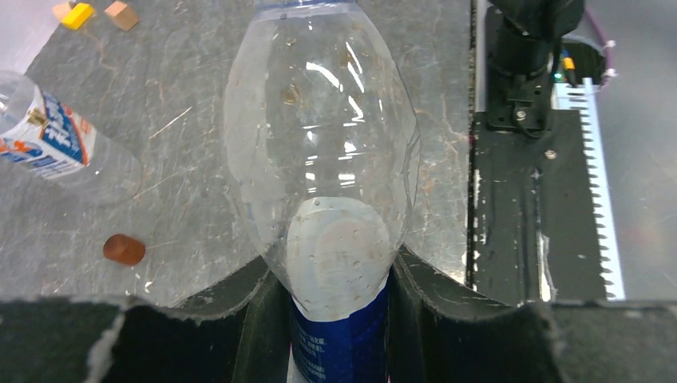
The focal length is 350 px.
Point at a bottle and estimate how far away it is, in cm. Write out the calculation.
Position in the image: (53, 143)
Edge pixels: (37, 174), (79, 115)
Apparent size = sqrt((79 - 37)^2 + (174 - 115)^2) = 72 px
True size ≈ 7.0 cm
Distance from the camera = focal length * true size / apparent size = 350 * 7.0 / 72 = 34.0 cm
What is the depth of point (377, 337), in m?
0.10
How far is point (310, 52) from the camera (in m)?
0.08
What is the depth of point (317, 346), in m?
0.09
